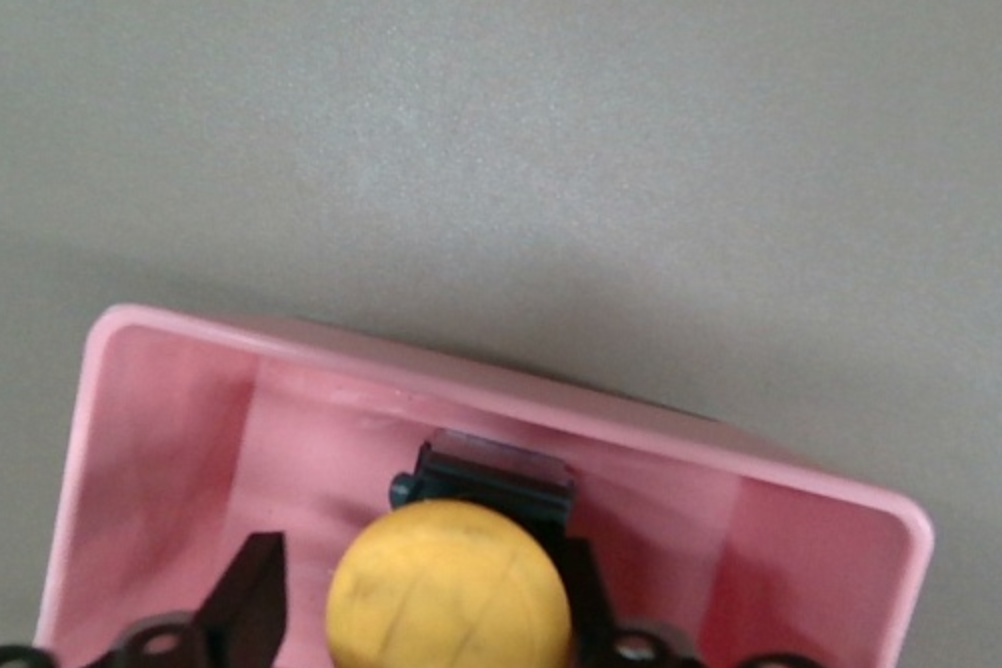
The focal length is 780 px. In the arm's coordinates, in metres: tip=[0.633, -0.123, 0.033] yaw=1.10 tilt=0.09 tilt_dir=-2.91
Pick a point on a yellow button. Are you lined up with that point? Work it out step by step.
Yellow button: at (447, 625)
Where the gripper would land: (424, 578)
Offset right in the image ≈ 0.009 m
Offset up in the image ≈ 0.011 m (measured in the arm's xy plane; from this camera angle, the point appears below the landing spot)
Image right, in the arm's axes = (cos(yaw), sin(yaw)) = (cos(1.10), sin(1.10)) = (0.454, 0.891)
Image up, in the arm's axes = (-sin(yaw), cos(yaw)) = (-0.891, 0.454)
Move = offset right × image right + offset up × image up = 0.009 × (0.454, 0.891) + 0.011 × (-0.891, 0.454) = (-0.006, 0.013) m
Target = tip + move = (0.633, -0.123) + (-0.006, 0.013) = (0.627, -0.110) m
Distance to move = √((-0.006)² + 0.013²) = 0.014 m
Lined up (within 0.02 m)? 0.014 < 0.02, so yes
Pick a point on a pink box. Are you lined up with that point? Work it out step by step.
Pink box: at (173, 415)
Where the gripper would land: (424, 578)
Offset right in the image ≈ -0.052 m
Offset up in the image ≈ 0.036 m
Image right, in the arm's axes = (cos(yaw), sin(yaw)) = (cos(1.10), sin(1.10)) = (0.454, 0.891)
Image up, in the arm's axes = (-sin(yaw), cos(yaw)) = (-0.891, 0.454)
Move = offset right × image right + offset up × image up = -0.052 × (0.454, 0.891) + 0.036 × (-0.891, 0.454) = (-0.056, -0.030) m
Target = tip + move = (0.633, -0.123) + (-0.056, -0.030) = (0.577, -0.153) m
Distance to move = √((-0.056)² + (-0.030)²) = 0.064 m
Lined up (within 0.02 m)? 0.064 ≥ 0.02, so no
